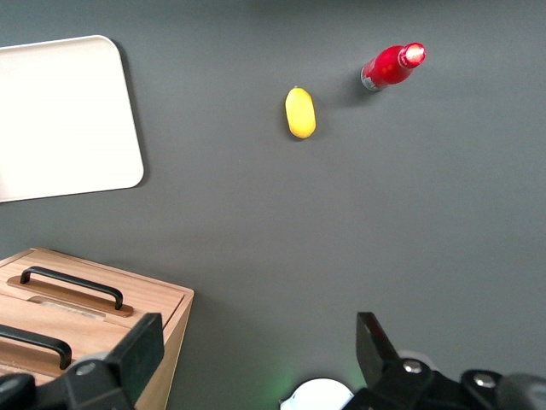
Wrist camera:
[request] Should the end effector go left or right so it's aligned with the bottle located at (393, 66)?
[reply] That's right.
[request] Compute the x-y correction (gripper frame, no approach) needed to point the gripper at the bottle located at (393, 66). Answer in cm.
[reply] Go 16.2cm right and 19.9cm up.
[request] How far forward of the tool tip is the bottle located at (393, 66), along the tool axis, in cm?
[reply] Estimated 30.3cm.
